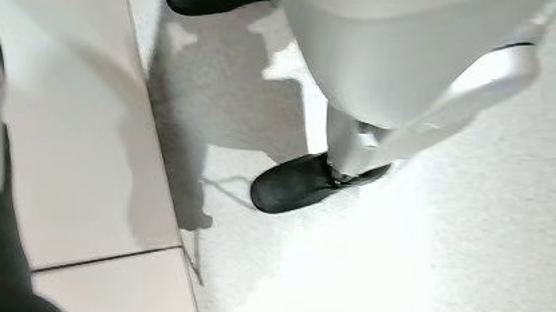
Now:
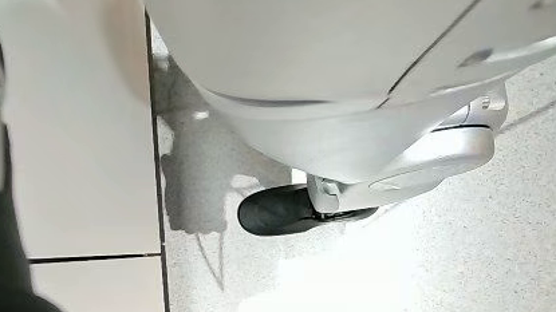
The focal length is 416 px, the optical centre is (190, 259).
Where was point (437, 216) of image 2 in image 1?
[451, 166]
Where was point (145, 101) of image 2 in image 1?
[140, 92]
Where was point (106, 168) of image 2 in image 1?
[117, 162]
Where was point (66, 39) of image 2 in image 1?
[61, 33]
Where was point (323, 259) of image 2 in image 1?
[342, 226]
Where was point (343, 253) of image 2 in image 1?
[362, 218]
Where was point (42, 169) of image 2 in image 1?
[61, 167]
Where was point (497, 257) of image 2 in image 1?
[518, 199]
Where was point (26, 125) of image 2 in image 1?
[40, 123]
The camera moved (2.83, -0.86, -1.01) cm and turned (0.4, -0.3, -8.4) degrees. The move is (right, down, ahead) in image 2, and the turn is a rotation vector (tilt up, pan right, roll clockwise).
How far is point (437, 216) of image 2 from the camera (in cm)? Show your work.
In image 1: (451, 166)
Lens distortion: too large to triangulate
Depth ≈ 55.4 cm
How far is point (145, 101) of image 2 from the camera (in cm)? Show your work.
In image 1: (140, 92)
Lens distortion: small
Corrected for the turn = (140, 92) rotated by (-0.4, 0.3, 8.4) degrees = (167, 90)
Shift in x = 167 − 145 = 22 px
Pixels from centre = 167 − 190 = -23 px
Depth = (focal length × move right − pixels from centre × move ahead) / shift = (416 × 2.83 − (-23) × (-1.01)) / 22 = (1177.28 − 23.23) / 22 = 1154.05 / 22 = 52.5 cm
